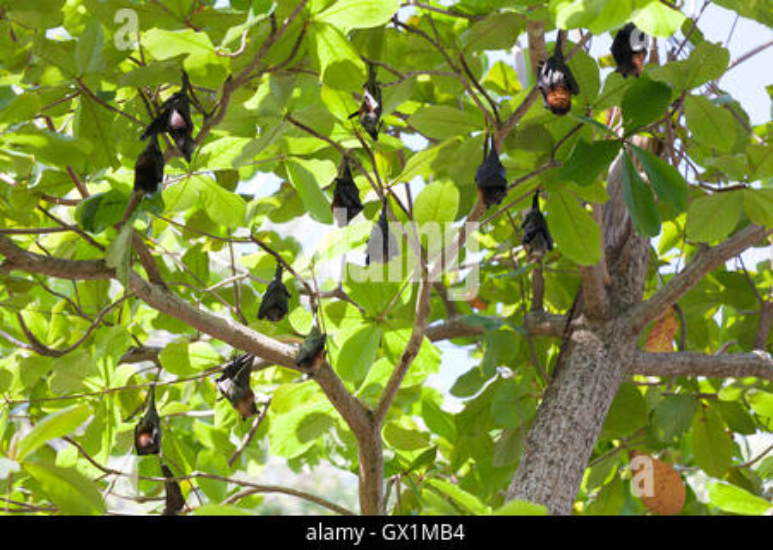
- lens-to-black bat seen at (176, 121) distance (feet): 11
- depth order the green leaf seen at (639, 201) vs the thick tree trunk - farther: thick tree trunk
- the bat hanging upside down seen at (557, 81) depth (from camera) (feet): 11
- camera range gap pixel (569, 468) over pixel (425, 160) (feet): 2
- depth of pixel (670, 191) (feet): 11
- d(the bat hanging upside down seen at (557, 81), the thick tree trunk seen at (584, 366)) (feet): 5
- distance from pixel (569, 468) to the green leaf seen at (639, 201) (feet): 4
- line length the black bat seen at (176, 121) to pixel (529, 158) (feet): 4
